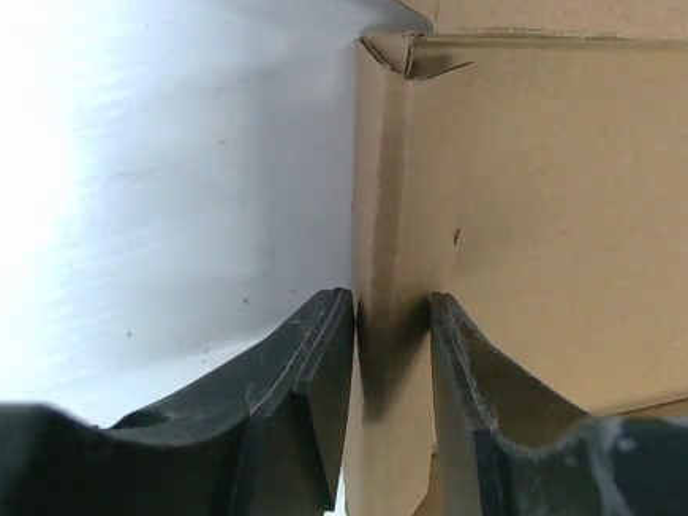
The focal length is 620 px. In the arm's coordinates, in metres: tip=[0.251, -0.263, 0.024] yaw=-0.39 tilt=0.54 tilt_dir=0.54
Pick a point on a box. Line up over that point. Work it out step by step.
Box: pixel (635, 147)
Spot straight below the gripper: (389, 299)
Error right in the image ≈ 0.073 m
Error up in the image ≈ 0.027 m
Image right, in the arm's axes = (cos(yaw), sin(yaw)) = (cos(-0.39), sin(-0.39)) = (0.925, -0.380)
Image up, in the arm's axes = (-sin(yaw), cos(yaw)) = (0.380, 0.925)
Move = error right × image right + error up × image up = 0.073 × (0.925, -0.380) + 0.027 × (0.380, 0.925) = (0.078, -0.003) m
Target = tip + move = (0.251, -0.263) + (0.078, -0.003) = (0.329, -0.266) m
Length of the move = √(0.078² + (-0.003)²) = 0.078 m
Lined up before the move (within 0.02 m)? 0.078 ≥ 0.02, so no
